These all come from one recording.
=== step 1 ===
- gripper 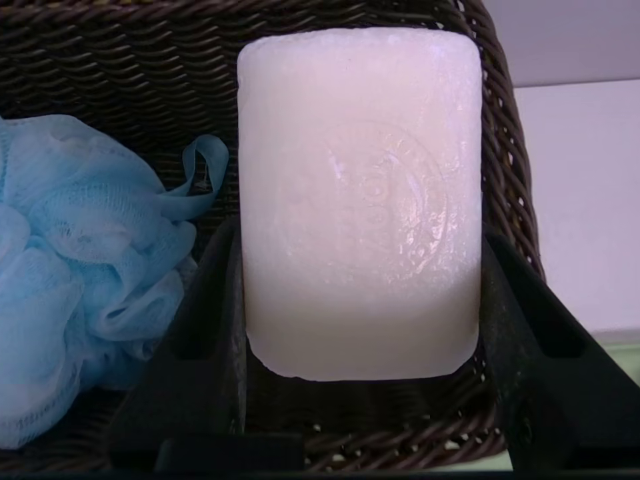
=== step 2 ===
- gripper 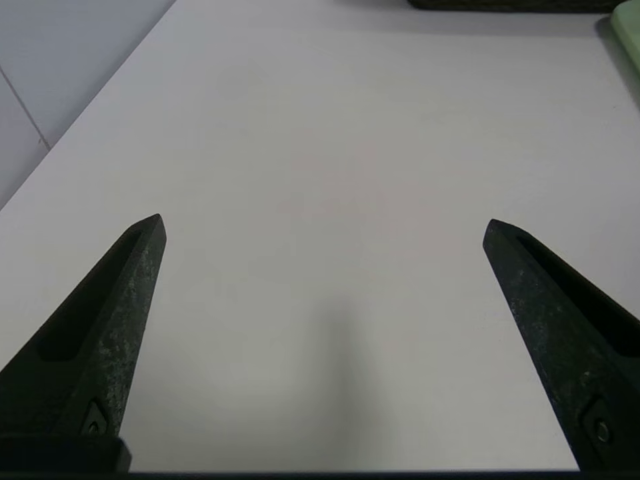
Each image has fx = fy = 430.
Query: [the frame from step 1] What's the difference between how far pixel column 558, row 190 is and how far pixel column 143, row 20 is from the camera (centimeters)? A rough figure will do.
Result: approximately 9 centimeters
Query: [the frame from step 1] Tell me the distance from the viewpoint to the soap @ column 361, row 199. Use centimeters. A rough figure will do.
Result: approximately 10 centimeters
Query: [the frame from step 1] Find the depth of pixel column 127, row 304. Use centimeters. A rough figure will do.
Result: approximately 17 centimeters
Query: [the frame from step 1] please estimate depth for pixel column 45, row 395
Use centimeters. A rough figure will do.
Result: approximately 15 centimeters
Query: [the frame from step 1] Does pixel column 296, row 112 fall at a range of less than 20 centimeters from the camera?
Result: yes
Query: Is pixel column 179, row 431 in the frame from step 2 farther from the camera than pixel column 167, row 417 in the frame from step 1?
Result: yes
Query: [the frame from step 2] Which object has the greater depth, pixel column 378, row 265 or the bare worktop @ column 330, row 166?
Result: the bare worktop @ column 330, row 166
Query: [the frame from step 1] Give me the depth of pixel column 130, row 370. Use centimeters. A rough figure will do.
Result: approximately 18 centimeters
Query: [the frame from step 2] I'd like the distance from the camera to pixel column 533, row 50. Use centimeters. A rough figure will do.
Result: approximately 37 centimeters
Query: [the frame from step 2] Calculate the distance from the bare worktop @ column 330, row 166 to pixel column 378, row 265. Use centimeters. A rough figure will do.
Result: approximately 8 centimeters
